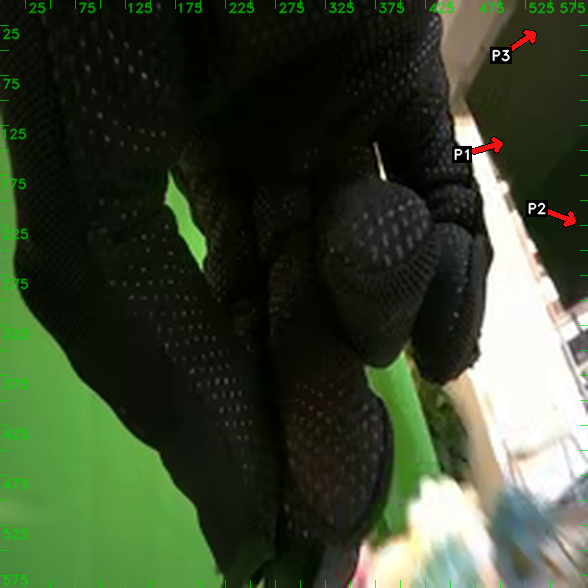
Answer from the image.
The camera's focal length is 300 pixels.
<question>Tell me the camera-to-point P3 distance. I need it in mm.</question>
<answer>583 millimeters</answer>
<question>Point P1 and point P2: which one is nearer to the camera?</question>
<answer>point P2</answer>
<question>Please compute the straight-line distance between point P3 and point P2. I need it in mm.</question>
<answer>222 millimeters</answer>
